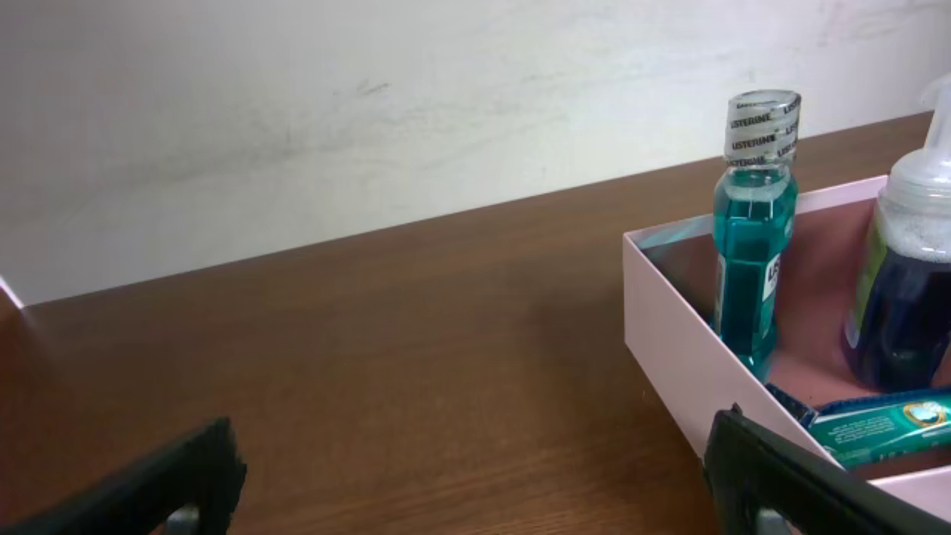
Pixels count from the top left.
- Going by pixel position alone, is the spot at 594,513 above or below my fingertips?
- In the picture, the spot at 594,513 is below the fingertips.
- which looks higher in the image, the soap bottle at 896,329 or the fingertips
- The soap bottle at 896,329 is higher in the image.
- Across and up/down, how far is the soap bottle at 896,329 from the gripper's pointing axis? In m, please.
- Go 0.227m right and 0.071m down.
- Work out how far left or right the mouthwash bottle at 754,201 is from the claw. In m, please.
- Just about 0.137m right.
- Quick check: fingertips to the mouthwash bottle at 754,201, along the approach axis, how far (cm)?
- Something like 15.6cm.
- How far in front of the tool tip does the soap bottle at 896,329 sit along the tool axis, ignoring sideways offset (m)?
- Approximately 0.147m.
